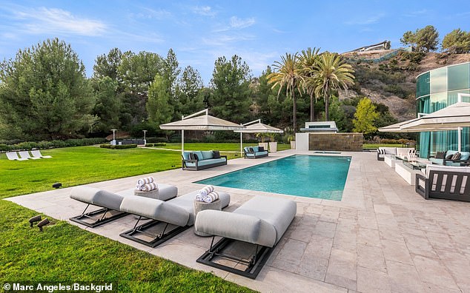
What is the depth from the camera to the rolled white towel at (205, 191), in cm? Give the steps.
Opposite edges: (198, 195), (212, 186)
True span parallel to the image plane ≈ 26.6 cm
Apparent span = √((212 − 198)² + (195 − 186)²) = 17 px
Focal length ≈ 230 px
Distance = focal length × true span / apparent span = 230 × 26.6 / 17 = 359.9 cm
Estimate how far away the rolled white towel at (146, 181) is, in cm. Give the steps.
Opposite edges: (136, 183), (153, 178)
True span parallel to the image plane ≈ 32.6 cm
Apparent span = √((153 − 136)² + (183 − 178)²) = 18 px
Distance = focal length × true span / apparent span = 230 × 32.6 / 18 = 416.6 cm
